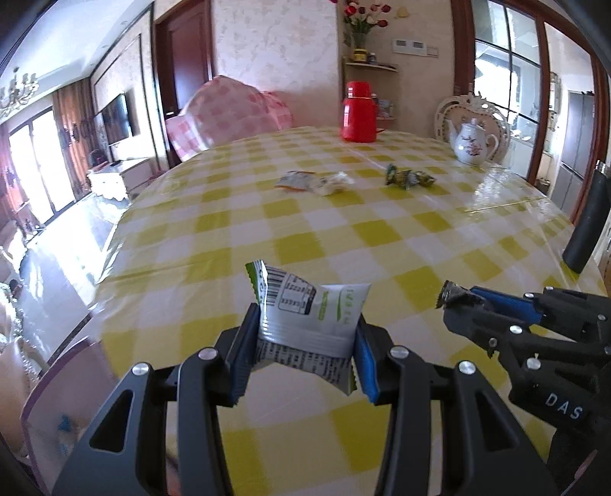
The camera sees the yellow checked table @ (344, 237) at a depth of 313 mm.
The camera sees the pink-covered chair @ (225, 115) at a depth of 1109 mm.
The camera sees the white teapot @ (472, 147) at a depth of 580 mm.
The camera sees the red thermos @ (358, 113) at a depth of 715 mm.
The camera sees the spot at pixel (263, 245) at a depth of 302 mm.
